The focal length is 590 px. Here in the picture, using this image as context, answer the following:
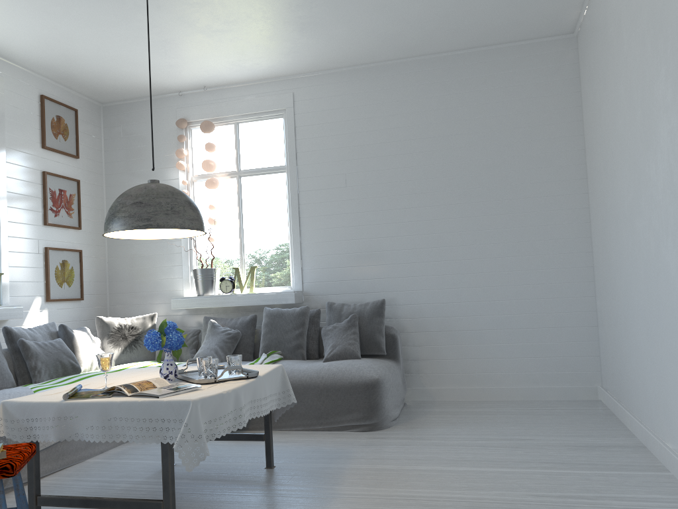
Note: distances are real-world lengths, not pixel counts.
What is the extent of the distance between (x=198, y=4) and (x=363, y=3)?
1410 mm

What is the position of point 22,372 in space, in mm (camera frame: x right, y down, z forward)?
(-2755, 935, 5104)

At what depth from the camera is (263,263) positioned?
6806 millimetres

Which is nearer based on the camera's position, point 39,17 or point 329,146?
point 39,17

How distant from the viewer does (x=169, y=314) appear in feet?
23.0

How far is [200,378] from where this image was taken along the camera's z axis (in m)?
3.49

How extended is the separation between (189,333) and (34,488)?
3.53 meters

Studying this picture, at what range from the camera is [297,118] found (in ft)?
21.9

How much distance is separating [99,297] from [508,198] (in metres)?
4.86

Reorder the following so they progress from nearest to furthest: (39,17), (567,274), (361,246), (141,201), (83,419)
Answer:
(83,419) < (141,201) < (39,17) < (567,274) < (361,246)

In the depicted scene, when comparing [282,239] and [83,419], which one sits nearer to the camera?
[83,419]

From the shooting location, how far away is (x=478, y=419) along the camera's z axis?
17.0ft

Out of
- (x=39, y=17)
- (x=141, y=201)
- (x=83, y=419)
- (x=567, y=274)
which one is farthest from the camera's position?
(x=567, y=274)

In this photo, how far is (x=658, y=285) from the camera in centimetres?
364

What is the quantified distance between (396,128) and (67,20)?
3.32 m

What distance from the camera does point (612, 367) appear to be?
5.20 meters

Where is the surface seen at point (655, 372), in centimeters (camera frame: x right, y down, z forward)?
(207, 70, 384)

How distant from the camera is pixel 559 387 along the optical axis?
5878 millimetres

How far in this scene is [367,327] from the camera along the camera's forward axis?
19.2 feet

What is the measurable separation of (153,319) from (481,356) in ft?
11.9

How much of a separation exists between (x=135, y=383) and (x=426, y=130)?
4.32 metres

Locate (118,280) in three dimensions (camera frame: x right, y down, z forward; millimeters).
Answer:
(-2699, 182, 7196)
